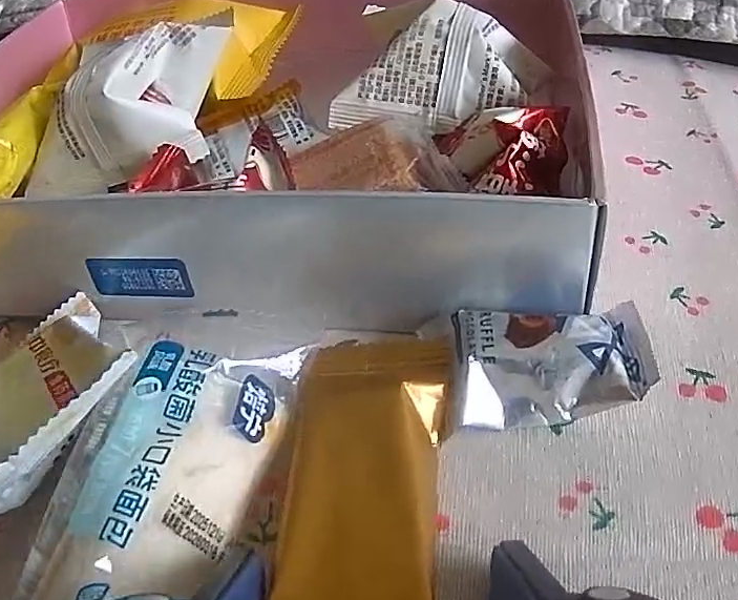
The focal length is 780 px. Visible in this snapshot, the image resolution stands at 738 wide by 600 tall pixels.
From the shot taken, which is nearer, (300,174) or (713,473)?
(713,473)

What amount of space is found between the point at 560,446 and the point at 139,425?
100 millimetres

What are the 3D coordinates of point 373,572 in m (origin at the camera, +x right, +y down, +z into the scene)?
(0.001, 0.049, 0.135)

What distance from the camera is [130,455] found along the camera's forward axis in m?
0.159

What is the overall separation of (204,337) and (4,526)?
0.256ft

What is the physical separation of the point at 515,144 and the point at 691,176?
0.324 feet

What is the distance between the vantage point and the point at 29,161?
0.264 metres

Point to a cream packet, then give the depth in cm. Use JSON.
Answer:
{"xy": [34, 416], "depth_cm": 17.6}

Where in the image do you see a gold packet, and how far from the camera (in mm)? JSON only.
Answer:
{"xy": [355, 542], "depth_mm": 140}

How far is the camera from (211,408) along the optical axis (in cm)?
17.3

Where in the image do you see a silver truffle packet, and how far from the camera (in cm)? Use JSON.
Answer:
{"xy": [548, 363], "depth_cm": 18.3}

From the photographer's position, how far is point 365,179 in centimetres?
22.4

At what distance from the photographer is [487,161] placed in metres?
0.223

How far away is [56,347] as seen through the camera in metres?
0.191

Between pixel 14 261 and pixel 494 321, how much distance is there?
0.142m

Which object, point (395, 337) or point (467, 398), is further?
point (395, 337)

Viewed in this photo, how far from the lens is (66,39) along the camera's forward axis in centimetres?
37.1

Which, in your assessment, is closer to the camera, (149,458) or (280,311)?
(149,458)

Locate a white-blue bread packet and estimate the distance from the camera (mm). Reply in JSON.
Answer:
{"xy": [162, 479], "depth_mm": 156}

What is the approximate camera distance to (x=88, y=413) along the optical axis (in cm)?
17.3

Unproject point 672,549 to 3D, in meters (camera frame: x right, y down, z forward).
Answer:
(0.069, 0.055, 0.160)
